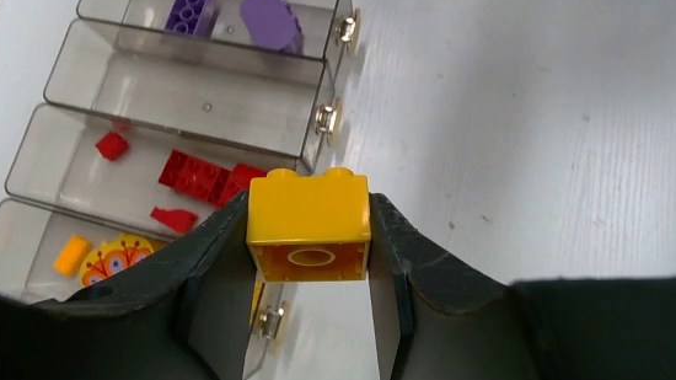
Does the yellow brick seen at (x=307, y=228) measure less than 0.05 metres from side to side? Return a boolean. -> True
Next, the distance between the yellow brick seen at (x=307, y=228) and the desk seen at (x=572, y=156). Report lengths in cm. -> Looks like 33.8 centimetres.
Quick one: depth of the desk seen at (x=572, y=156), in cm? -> The camera is 39.0 centimetres from the desk seen at (x=572, y=156).
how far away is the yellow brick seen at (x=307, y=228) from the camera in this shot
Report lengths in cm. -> Looks like 12.0 centimetres.
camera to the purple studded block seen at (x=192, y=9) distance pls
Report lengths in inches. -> Depth: 17.4 inches.
